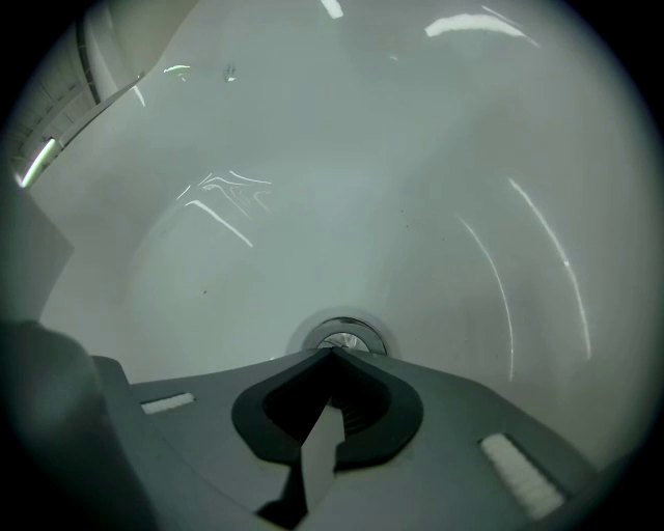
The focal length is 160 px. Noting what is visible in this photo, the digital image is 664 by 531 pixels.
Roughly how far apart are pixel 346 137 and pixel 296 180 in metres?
0.085

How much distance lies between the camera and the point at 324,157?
0.178 m

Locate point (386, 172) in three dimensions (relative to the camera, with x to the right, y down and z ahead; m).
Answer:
(0.059, -0.104, 0.149)

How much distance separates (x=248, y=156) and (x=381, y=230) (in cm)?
27.6

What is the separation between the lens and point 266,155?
0.712 feet

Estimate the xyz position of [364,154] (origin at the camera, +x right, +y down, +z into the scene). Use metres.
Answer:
(0.038, -0.130, 0.153)

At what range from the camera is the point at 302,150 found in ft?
0.615

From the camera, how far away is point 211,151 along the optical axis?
0.880ft

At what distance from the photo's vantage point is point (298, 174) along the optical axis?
19.5 centimetres

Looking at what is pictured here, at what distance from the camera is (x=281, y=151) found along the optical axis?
0.202m

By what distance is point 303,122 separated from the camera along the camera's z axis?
16.0 cm

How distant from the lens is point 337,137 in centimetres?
15.6

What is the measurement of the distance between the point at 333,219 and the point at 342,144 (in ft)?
0.313

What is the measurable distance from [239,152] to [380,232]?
310mm

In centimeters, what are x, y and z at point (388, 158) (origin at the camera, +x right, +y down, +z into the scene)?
(6.1, -11.8, 14.3)

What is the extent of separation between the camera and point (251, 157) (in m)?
0.230
